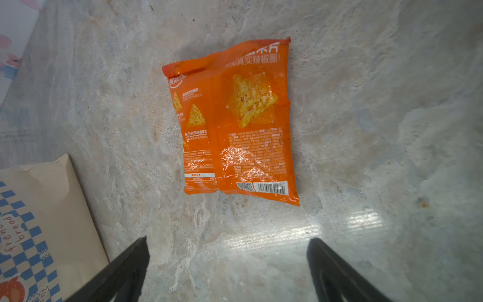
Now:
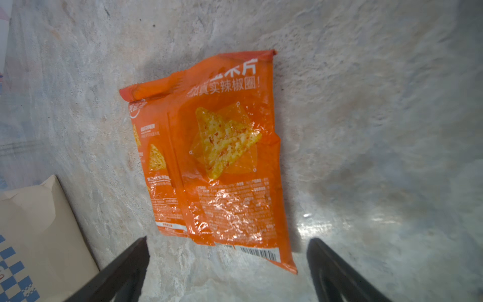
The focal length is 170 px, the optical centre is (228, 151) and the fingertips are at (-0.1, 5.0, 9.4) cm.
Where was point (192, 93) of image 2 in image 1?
[231, 64]
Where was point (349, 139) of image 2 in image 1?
[337, 101]
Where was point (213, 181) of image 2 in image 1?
[242, 128]
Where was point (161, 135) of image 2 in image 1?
[203, 96]
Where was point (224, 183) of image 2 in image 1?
[250, 130]
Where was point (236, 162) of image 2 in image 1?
[259, 116]
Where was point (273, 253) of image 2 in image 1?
[282, 185]
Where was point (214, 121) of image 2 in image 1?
[245, 85]
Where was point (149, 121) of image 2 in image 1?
[192, 87]
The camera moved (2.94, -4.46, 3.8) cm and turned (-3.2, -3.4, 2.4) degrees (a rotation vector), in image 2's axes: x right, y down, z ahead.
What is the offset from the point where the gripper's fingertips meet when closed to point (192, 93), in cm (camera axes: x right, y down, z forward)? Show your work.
Same point in image 1: (231, 64)
Lens distortion: small
Without the rotation = (231, 64) rotated by (3.2, 3.4, -2.4) degrees = (237, 51)
Parallax in x = 237 - 192 = 45 px
Pixels from centre = 237 - 228 = 9 px
Depth = (focal length · move right - pixels from centre · move ahead) / parallax = (170 · 2.94 - 9 · 3.8) / 45 = (499.8 - 34.2) / 45 = 465.6 / 45 = 10.3 cm
Right of the camera ≈ -2.2 cm
Down from the camera ≈ -3.3 cm
From the fingertips = (right, down, depth) - fingertips = (-2.2, -3.3, 10.3) - (-0.1, 5.0, 9.4) = (-2.1, -8.3, 0.9) cm
Between the fingers? no
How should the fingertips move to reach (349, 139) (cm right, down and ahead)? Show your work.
Same point in image 1: (337, 101)
Lens distortion: small
Without the rotation = (337, 101) rotated by (3.2, 3.4, -2.4) degrees = (352, 83)
Parallax in y = 83 - 139 = -56 px
Pixels from centre = 83 - 151 = -68 px
Depth = (focal length · move down - pixels from centre · move ahead) / parallax = (170 · (-4.46) - (-68) · 3.8) / (-56) = (-758.2 - (-258.4)) / (-56) = -499.8 / (-56) = 8.9 cm
Right of the camera = (x - centre x) · depth / focal length = (349 - 228) · 8.9 / 170 = 6.3 cm
Down from the camera = (y - centre y) · depth / focal length = (139 - 151) · 8.9 / 170 = -0.6 cm
From the fingertips = (right, down, depth) - fingertips = (6.3, -0.6, 8.9) - (-0.1, 5.0, 9.4) = (6.4, -5.6, -0.5) cm
Between the fingers? no
